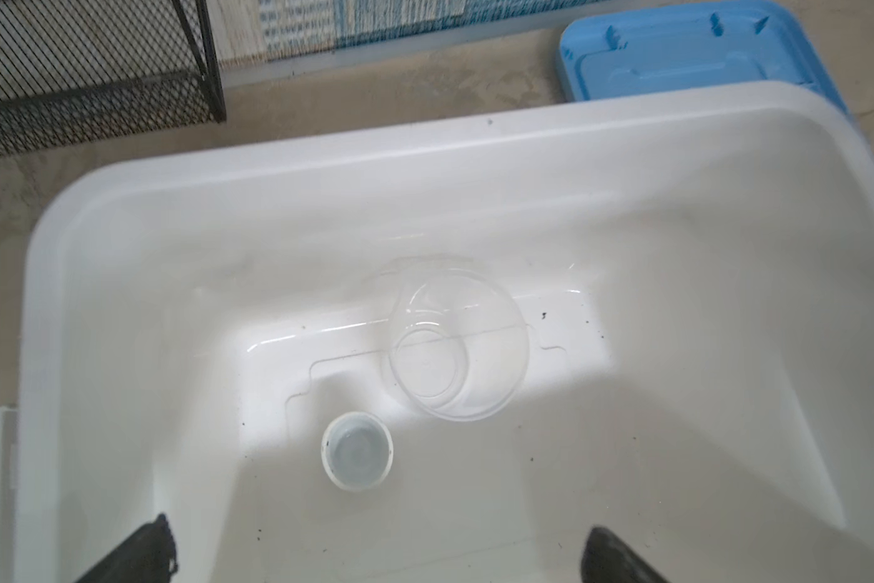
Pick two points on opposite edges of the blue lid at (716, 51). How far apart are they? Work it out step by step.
Real span ≈ 24.6 cm
Edges: (560, 45), (816, 55)
Apparent span = √((816 - 560)² + (55 - 45)²) = 256 px
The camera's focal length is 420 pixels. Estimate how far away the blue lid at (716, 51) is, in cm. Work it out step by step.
Distance = focal length × real span / apparent span = 420 × 24.6 / 256 = 40.4 cm
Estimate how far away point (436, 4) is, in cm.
40.1
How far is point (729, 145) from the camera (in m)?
0.20
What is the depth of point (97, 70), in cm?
34.7
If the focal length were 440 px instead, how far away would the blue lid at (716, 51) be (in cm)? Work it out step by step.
Distance = focal length × real span / apparent span = 440 × 24.6 / 256 = 42.3 cm
